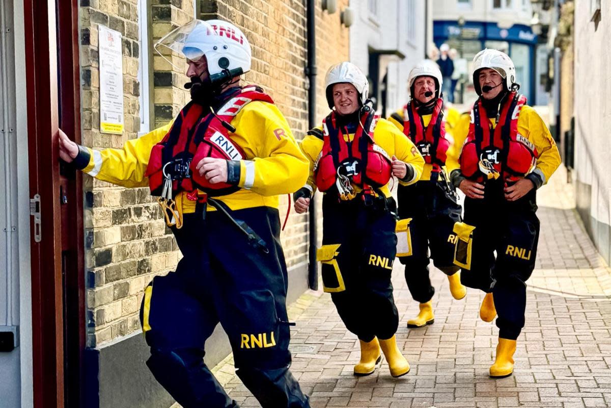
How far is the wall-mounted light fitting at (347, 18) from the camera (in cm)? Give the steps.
Endpoints: (347, 7), (347, 27)
Actual span ≈ 25.3 cm
Span in the image = 27 - 7 = 20 px
Focal length ≈ 990 px
Depth = focal length * actual span / span in the image = 990 * 25.3 / 20 = 1252.3 cm
